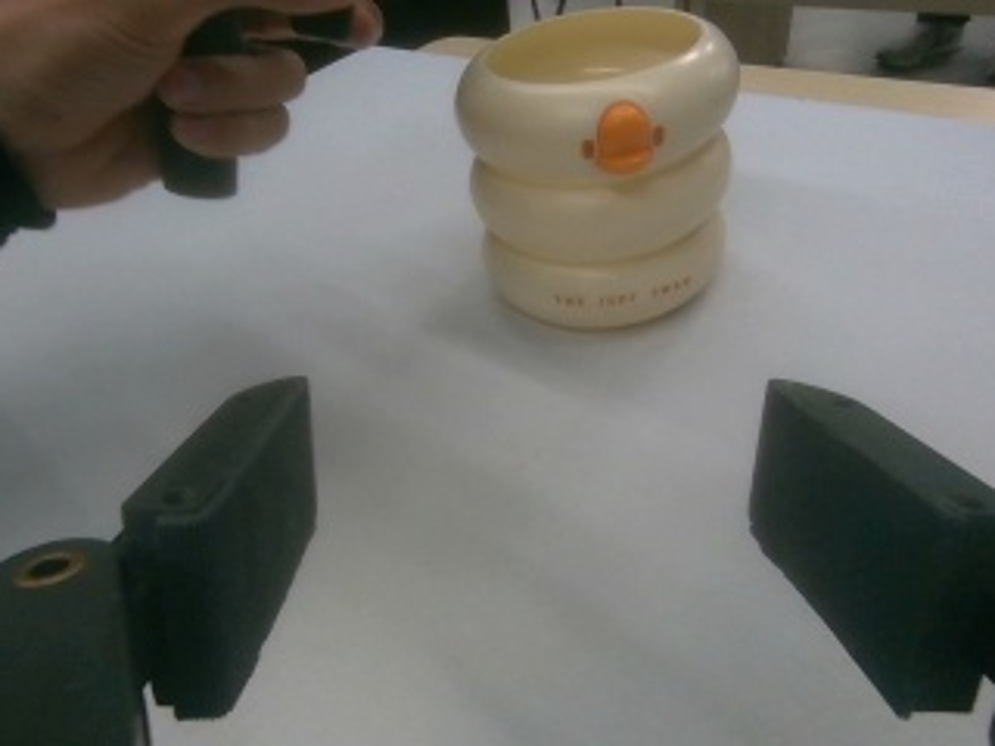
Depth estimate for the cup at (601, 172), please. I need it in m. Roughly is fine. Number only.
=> 0.23
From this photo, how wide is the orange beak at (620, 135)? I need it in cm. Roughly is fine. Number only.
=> 2
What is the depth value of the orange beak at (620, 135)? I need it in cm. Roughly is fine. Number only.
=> 22
